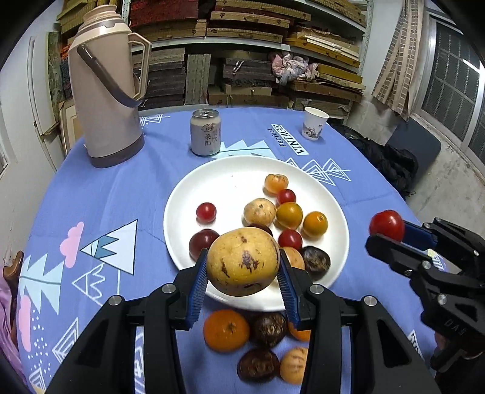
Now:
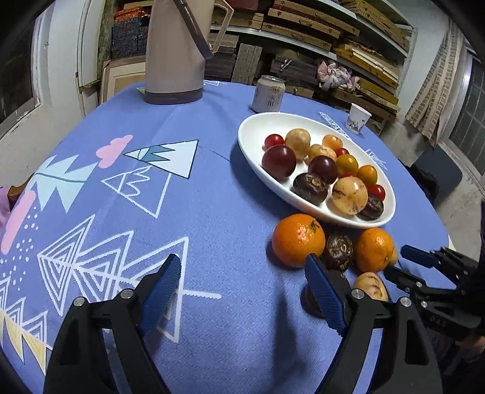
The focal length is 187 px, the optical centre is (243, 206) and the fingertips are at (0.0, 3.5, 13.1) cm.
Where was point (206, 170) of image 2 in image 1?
[146, 261]
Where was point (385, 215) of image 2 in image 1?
[333, 268]
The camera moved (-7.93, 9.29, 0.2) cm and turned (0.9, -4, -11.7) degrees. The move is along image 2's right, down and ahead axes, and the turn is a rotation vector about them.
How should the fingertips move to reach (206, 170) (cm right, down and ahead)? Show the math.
In image 1: (146, 261)
Lens distortion: too large to triangulate
Depth by eye ≈ 22.0 cm
Right of the camera ≈ -4.5 cm
Down from the camera ≈ -4.4 cm
From the fingertips = (right, down, depth) − fingertips = (-4.5, -4.4, 22.0) − (0.0, 3.5, 13.1) = (-4.5, -7.9, 8.9) cm
Between the fingers? no
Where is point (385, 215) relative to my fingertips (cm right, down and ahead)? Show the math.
In image 1: (333, 268)
Lens distortion: too large to triangulate
Depth by eye ≈ 19.1 cm
Right of the camera ≈ 18.4 cm
Down from the camera ≈ 1.1 cm
From the fingertips = (right, down, depth) − fingertips = (18.4, 1.1, 19.1) − (0.0, 3.5, 13.1) = (18.4, -2.4, 6.0) cm
Between the fingers? no
